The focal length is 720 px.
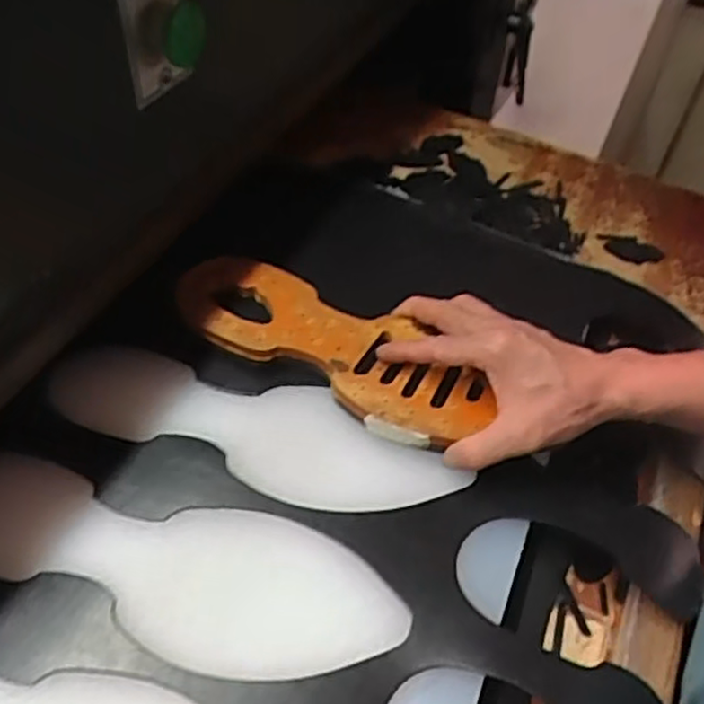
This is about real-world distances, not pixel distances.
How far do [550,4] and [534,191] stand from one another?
1.803 feet

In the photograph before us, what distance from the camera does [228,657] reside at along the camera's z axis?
0.39 meters

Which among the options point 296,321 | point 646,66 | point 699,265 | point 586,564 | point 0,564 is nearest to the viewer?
point 0,564

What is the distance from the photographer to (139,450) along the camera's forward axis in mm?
477

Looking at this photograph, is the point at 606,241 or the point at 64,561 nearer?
the point at 64,561

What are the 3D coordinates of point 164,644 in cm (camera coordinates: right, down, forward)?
(-10.2, 16.0, 39.3)

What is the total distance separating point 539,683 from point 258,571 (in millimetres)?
169

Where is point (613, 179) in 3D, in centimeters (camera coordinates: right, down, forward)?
(28.2, -18.7, 77.5)

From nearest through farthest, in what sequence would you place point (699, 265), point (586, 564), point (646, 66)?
point (586, 564), point (699, 265), point (646, 66)

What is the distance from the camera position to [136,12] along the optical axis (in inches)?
16.86

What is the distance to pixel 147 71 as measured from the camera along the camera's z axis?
467mm

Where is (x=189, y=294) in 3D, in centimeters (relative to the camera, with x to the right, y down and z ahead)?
(-11.9, -4.2, 52.7)

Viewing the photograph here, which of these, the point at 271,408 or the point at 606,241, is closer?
the point at 271,408

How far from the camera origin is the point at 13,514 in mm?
432

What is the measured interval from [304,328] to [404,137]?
351mm

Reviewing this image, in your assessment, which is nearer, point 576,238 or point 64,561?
point 64,561

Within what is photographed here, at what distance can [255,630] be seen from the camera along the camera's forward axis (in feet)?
1.32

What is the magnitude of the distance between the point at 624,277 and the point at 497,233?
125 mm

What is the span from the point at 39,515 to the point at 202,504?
9.7cm

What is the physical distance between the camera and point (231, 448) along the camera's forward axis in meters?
0.48

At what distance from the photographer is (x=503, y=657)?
0.40 m

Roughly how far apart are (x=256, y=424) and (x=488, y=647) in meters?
0.20

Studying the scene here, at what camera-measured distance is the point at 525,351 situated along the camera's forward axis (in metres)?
0.45
